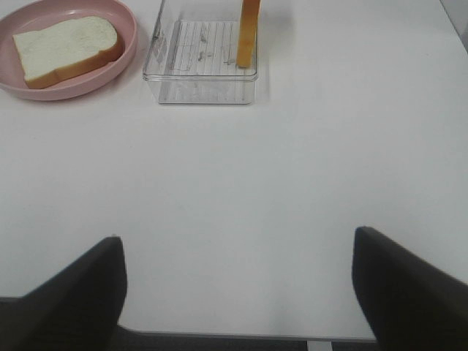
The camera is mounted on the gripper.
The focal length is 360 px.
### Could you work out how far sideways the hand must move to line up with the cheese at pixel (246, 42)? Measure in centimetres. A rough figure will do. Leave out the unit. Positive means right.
+2

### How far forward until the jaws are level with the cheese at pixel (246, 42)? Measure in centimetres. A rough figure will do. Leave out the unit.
37

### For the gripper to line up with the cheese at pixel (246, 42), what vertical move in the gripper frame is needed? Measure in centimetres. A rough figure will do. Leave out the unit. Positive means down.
-5

